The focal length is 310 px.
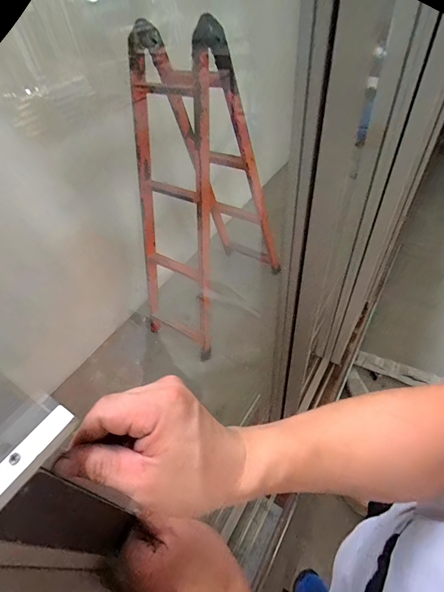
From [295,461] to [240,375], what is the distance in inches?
58.58

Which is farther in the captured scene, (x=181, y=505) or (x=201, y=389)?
(x=201, y=389)

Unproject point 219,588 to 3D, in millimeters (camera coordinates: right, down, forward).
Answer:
(-2, 282, 294)

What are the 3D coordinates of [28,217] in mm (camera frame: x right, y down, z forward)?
(-914, -370, 1440)

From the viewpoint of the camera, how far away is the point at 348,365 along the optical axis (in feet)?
4.99

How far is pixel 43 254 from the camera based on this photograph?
1.50 metres

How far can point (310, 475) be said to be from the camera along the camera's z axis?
0.794ft

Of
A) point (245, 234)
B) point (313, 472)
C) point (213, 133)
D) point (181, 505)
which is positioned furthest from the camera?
point (245, 234)

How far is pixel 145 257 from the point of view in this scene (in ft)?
5.59

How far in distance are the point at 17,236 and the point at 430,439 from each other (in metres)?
1.69

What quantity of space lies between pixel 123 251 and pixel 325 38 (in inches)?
59.03

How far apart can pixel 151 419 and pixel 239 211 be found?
5.799 feet

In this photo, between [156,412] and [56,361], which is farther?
[56,361]

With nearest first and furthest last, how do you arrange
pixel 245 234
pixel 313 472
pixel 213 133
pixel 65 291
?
pixel 313 472 → pixel 213 133 → pixel 65 291 → pixel 245 234

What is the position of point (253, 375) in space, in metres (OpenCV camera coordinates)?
(0.168, 0.421, 1.616)

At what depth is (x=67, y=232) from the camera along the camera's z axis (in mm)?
1533

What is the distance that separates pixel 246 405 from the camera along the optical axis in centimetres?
163.9

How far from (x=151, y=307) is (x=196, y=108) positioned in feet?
3.65

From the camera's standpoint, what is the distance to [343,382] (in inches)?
58.52

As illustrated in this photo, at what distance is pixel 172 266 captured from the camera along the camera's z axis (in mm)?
1517

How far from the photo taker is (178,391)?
216mm

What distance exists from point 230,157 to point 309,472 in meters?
1.48

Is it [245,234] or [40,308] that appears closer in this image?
[40,308]
